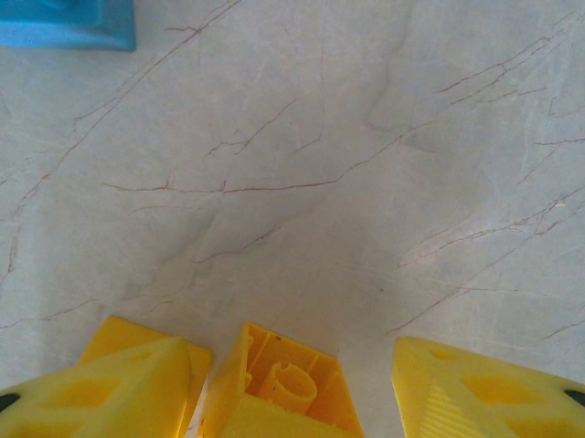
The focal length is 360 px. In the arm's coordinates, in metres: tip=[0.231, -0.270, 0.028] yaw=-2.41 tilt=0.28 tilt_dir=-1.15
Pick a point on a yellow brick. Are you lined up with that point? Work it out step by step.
Yellow brick: at (279, 388)
Spot straight below the gripper: (290, 355)
Gap right in the picture ≈ -0.003 m
Gap up in the picture ≈ -0.007 m
Picture right, in the arm's axes = (cos(yaw), sin(yaw)) = (cos(-2.41), sin(-2.41)) = (-0.744, -0.668)
Picture up, in the arm's axes = (-sin(yaw), cos(yaw)) = (0.668, -0.744)
Move = gap right × picture right + gap up × picture up = -0.003 × (-0.744, -0.668) + (-0.007) × (0.668, -0.744) = (-0.002, 0.007) m
New position = tip + move = (0.231, -0.270) + (-0.002, 0.007) = (0.229, -0.263) m
Length of the move = √((-0.002)² + 0.007²) = 0.007 m
Lined up (within 0.02 m)? 0.007 < 0.02, so yes
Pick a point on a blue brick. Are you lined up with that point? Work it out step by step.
Blue brick: at (69, 23)
Spot straight below the gripper: (290, 355)
Gap right in the picture ≈ -0.042 m
Gap up in the picture ≈ 0.077 m
Picture right, in the arm's axes = (cos(yaw), sin(yaw)) = (cos(-2.41), sin(-2.41)) = (-0.744, -0.668)
Picture up, in the arm's axes = (-sin(yaw), cos(yaw)) = (0.668, -0.744)
Move = gap right × picture right + gap up × picture up = -0.042 × (-0.744, -0.668) + 0.077 × (0.668, -0.744) = (0.083, -0.029) m
New position = tip + move = (0.231, -0.270) + (0.083, -0.029) = (0.314, -0.299) m
Length of the move = √(0.083² + (-0.029)²) = 0.088 m
Lined up (within 0.02 m)? 0.088 ≥ 0.02, so no
